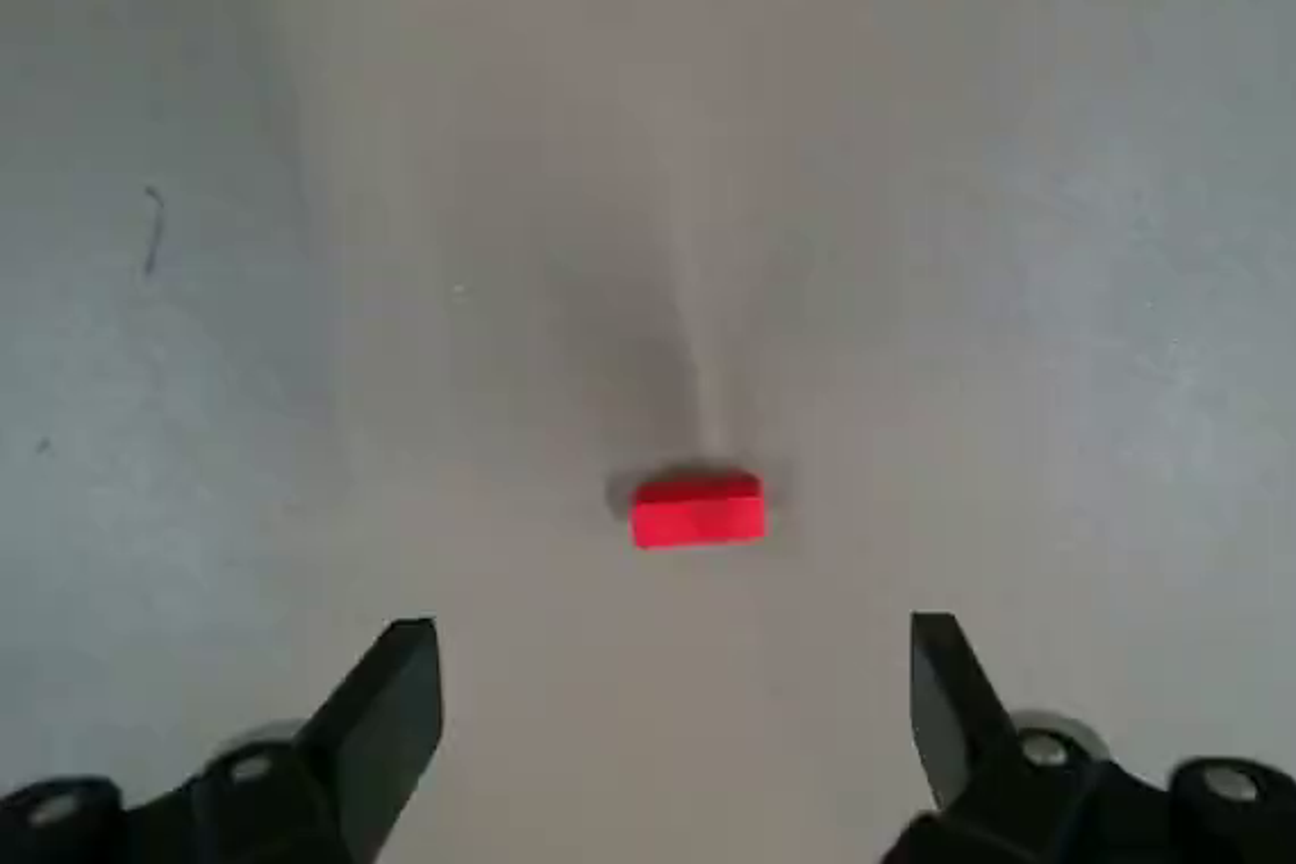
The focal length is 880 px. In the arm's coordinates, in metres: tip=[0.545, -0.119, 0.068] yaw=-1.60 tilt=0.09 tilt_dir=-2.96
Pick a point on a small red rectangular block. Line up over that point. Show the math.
Small red rectangular block: at (694, 510)
Going straight down, the gripper lands at: (690, 505)
Offset right in the image ≈ 0.000 m
Offset up in the image ≈ -0.002 m
Image right, in the arm's axes = (cos(yaw), sin(yaw)) = (cos(-1.60), sin(-1.60)) = (-0.029, -1.000)
Image up, in the arm's axes = (-sin(yaw), cos(yaw)) = (1.000, -0.029)
Move = offset right · image right + offset up · image up = 0.000 · (-0.029, -1.000) + (-0.002) · (1.000, -0.029) = (-0.002, 0.000) m
New position = tip + move = (0.545, -0.119) + (-0.002, 0.000) = (0.543, -0.119) m
Distance to move = √((-0.002)² + 0.000²) = 0.002 m
Lined up already (within 0.02 m)? 0.002 < 0.02, so yes
